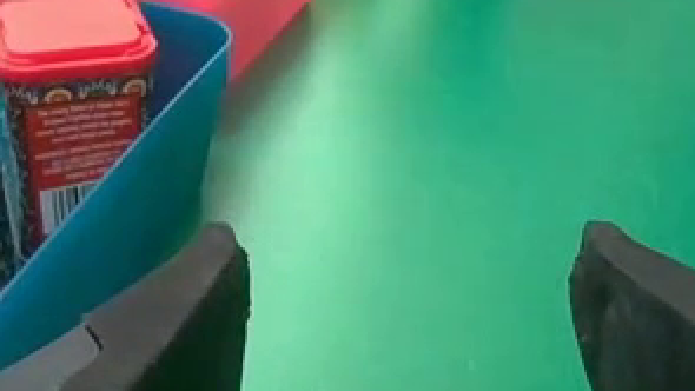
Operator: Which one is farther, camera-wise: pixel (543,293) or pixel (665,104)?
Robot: Pixel (665,104)
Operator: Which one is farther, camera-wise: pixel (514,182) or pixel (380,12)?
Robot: Pixel (380,12)
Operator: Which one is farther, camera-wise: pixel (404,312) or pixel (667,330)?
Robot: Pixel (404,312)
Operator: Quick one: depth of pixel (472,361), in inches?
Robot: 10.4 inches
